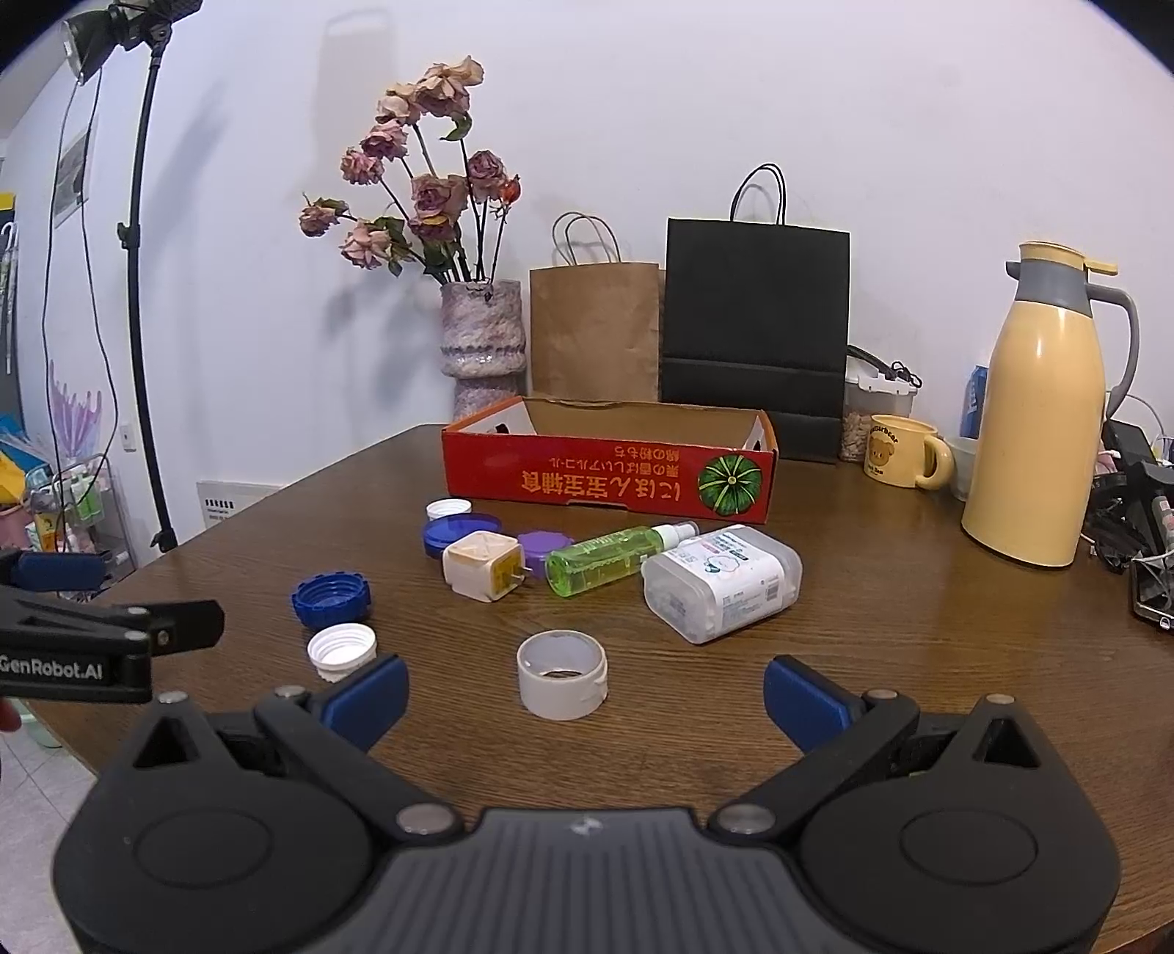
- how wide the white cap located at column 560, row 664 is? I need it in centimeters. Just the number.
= 4.3
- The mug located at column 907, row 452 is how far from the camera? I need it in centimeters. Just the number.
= 59.9
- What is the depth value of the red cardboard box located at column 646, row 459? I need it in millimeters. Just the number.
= 494
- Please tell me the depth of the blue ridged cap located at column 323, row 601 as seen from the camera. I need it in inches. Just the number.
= 13.4
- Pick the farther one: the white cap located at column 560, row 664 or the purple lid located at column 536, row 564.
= purple lid
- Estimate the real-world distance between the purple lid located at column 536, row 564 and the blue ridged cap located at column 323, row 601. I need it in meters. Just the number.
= 0.154
